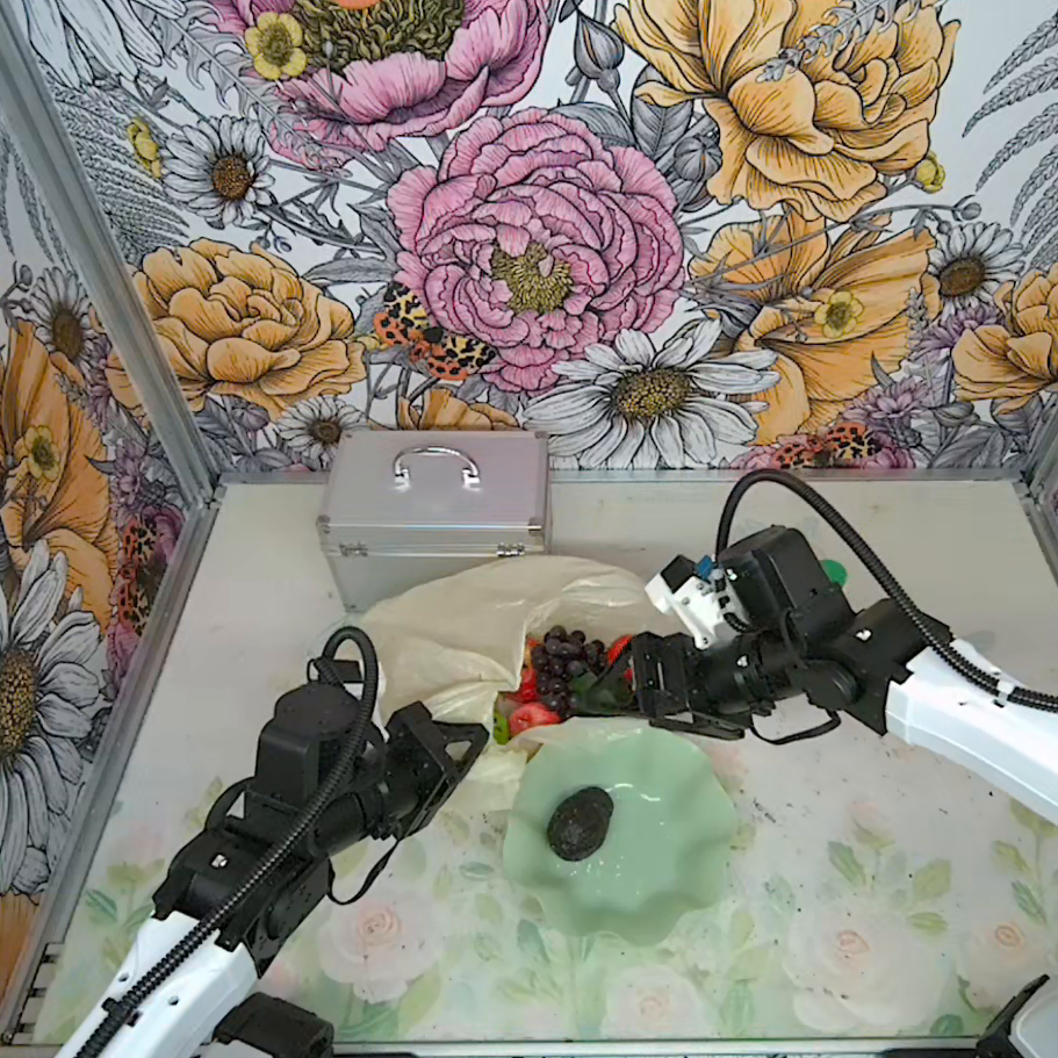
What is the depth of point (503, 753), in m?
0.76
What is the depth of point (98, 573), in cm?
103.2
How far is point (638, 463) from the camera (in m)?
1.29
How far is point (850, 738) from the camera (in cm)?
99.3
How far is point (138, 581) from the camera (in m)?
1.12
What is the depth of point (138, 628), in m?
1.12
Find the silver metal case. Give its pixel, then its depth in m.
(400, 508), 1.009 m
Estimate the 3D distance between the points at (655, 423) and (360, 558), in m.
0.46
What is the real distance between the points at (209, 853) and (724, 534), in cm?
44.9
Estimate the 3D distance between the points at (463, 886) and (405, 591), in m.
0.30
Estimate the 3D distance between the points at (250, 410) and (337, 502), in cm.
30.3
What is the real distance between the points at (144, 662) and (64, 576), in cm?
18.8
